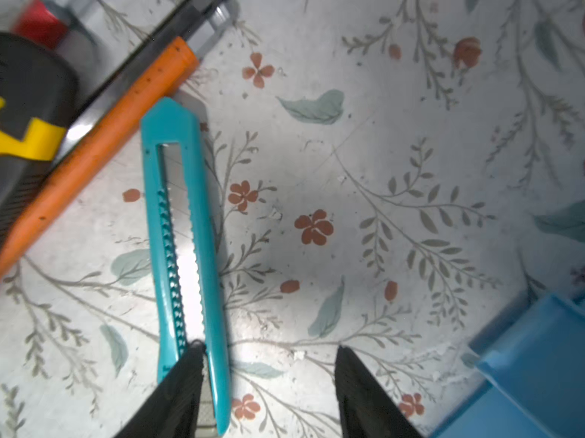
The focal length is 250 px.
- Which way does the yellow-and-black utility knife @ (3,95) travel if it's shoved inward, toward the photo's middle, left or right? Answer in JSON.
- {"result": "right"}
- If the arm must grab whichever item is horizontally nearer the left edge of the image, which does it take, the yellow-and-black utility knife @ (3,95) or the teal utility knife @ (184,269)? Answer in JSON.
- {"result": "the yellow-and-black utility knife"}
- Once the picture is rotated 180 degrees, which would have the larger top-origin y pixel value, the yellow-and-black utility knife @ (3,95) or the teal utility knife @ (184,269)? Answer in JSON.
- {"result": "the yellow-and-black utility knife"}
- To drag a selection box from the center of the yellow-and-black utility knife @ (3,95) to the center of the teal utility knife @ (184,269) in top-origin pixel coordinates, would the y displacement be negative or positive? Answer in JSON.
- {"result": "positive"}
